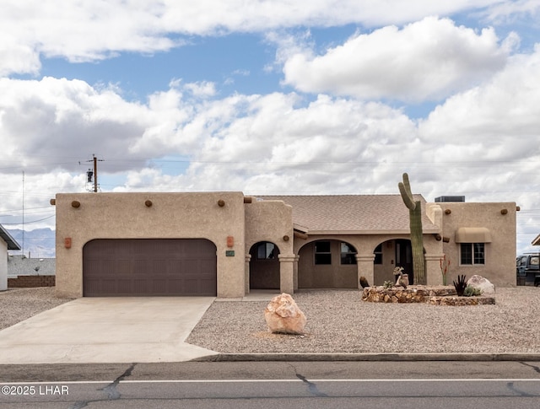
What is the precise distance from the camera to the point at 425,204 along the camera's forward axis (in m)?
32.0

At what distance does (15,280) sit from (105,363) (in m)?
25.5

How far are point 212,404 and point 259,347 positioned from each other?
14.5 ft

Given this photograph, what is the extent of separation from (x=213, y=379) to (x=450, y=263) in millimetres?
21862

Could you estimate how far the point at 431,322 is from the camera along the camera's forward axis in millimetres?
16984

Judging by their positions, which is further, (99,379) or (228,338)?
(228,338)

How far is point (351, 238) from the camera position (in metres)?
28.8

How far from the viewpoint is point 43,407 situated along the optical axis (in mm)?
8641

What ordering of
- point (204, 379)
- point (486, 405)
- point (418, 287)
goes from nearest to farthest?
point (486, 405)
point (204, 379)
point (418, 287)

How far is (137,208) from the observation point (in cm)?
2477

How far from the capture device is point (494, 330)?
15.3 metres

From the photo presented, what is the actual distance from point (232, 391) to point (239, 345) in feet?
12.6

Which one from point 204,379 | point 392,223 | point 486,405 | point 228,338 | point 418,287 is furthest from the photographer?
point 392,223

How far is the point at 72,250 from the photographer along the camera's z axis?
24781 mm

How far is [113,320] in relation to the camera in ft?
59.7

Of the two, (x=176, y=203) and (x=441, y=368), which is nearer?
(x=441, y=368)

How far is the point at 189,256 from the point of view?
24969 mm

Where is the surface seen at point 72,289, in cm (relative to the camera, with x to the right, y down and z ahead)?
(-722, 312, 2470)

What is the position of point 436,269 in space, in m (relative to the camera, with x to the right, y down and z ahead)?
(7.17, 2.80, 29.02)

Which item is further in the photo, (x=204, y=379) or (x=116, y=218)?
(x=116, y=218)

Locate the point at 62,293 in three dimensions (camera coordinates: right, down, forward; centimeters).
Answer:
(-764, 325, 2475)

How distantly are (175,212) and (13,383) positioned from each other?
1441cm

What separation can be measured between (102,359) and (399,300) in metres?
12.6
